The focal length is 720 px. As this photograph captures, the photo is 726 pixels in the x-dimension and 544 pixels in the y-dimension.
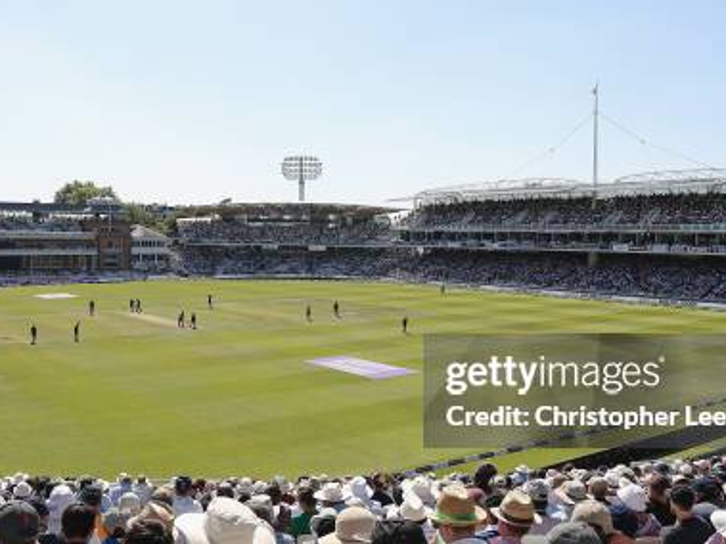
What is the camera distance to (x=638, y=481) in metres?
10.5

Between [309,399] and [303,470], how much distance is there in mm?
6268

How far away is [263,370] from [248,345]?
571 cm

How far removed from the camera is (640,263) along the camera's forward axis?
70442mm

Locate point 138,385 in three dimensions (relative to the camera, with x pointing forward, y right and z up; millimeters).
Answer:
(23542, -7469, -3802)

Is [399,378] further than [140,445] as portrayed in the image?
Yes

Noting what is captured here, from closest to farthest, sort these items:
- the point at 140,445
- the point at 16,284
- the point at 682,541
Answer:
1. the point at 682,541
2. the point at 140,445
3. the point at 16,284

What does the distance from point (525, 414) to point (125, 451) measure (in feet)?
36.6

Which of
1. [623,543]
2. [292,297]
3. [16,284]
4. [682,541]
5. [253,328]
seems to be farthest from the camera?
[16,284]

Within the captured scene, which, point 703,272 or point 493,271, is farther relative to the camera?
point 493,271

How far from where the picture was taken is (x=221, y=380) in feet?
80.5

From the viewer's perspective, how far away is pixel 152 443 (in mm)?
17368

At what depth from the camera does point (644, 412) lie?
71.7ft

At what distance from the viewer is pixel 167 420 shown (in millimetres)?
19452

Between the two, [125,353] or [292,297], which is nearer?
[125,353]

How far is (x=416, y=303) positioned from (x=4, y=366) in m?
31.6

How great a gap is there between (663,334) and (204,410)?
27645 mm

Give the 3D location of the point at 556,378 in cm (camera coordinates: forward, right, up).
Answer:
(2571, 674, -373)

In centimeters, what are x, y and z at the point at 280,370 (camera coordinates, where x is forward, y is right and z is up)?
(2637, -306, -364)

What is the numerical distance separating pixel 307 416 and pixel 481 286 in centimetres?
5199

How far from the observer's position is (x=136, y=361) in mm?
27860

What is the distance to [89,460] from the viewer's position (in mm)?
16034

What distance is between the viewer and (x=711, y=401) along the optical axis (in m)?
22.7
